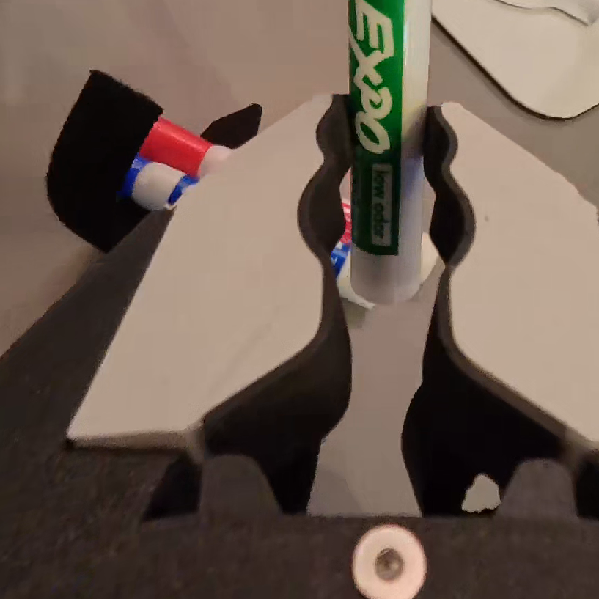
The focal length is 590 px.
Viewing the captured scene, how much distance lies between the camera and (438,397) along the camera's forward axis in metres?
0.08

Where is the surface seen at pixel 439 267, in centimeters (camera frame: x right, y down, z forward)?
(5.8, -1.4, 23.4)

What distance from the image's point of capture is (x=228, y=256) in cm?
8.7

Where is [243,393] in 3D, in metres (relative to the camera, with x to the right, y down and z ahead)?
(-0.005, 0.009, 0.072)

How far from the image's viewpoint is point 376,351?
21.8 cm

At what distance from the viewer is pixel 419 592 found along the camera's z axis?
0.05 m

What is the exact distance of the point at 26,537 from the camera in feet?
0.21

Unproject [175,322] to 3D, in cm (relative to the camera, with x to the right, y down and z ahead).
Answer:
(-1.5, 0.2, 8.0)

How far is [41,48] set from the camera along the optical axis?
0.24 m

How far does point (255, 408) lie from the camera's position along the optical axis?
0.07 metres

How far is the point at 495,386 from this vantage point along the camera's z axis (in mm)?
69

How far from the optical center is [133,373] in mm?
75
